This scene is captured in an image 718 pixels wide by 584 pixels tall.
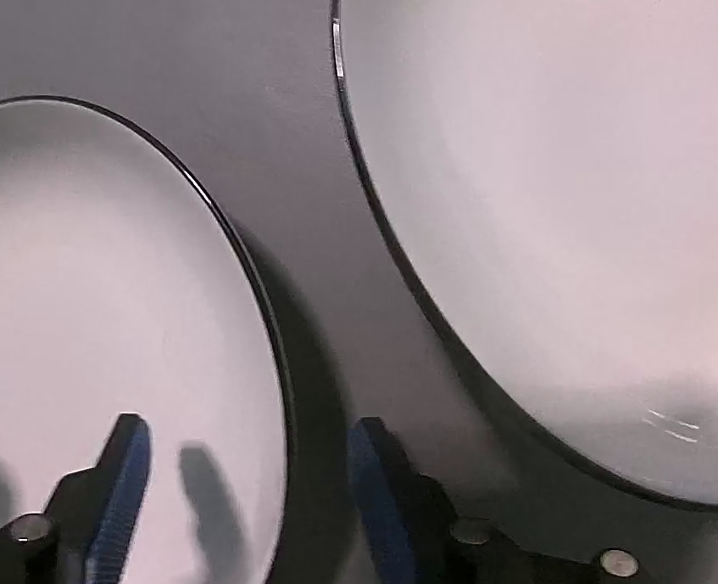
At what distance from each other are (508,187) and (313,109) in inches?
2.21

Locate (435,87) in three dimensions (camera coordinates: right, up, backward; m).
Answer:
(0.020, 0.048, -0.117)

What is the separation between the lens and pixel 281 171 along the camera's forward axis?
137 millimetres

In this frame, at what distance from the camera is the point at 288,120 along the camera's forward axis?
0.448 feet

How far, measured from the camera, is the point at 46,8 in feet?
0.494

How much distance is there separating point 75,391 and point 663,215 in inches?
6.79

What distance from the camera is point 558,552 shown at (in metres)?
0.124

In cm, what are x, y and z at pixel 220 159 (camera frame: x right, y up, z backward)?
(-3.8, 3.7, -13.9)

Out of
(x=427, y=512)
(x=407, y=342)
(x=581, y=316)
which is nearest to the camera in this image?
(x=427, y=512)

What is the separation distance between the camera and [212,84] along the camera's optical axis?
14.0cm

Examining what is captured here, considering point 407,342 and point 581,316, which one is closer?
point 581,316

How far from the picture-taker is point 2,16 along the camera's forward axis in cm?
15.4

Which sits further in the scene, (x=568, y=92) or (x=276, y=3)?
(x=276, y=3)

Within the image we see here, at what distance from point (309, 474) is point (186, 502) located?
36mm

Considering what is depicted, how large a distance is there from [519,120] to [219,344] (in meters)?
0.092

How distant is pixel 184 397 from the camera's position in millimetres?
136

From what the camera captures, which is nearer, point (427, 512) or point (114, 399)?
point (427, 512)

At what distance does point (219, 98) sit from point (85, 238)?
5.8 centimetres

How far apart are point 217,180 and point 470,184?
0.069 metres

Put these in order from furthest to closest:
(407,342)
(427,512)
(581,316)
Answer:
(407,342) → (581,316) → (427,512)

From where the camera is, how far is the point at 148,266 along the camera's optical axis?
0.446ft

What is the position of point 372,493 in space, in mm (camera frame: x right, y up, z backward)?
(4, -39, -96)

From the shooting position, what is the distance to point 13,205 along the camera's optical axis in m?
0.143
